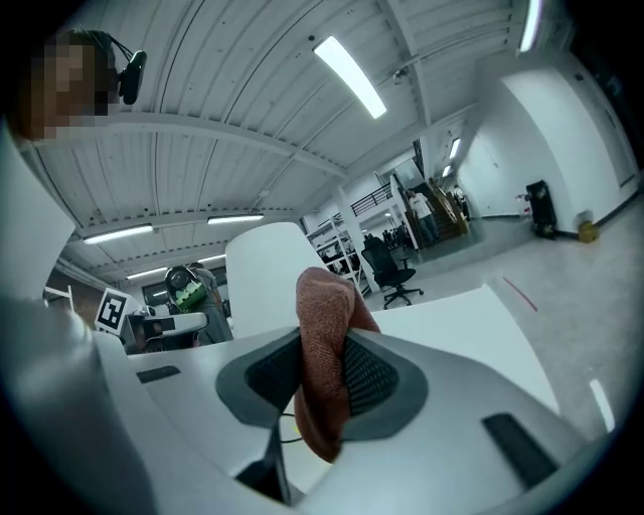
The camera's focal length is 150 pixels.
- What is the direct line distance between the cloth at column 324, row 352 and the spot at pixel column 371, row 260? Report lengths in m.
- 2.54 m
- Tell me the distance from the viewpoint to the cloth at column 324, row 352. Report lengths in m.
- 0.09 m
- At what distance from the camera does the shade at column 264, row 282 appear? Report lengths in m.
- 0.20 m
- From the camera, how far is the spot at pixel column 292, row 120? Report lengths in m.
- 1.62 m
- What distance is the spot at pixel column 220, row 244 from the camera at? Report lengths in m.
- 4.34 m
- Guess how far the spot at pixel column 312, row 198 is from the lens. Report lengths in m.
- 4.03 m
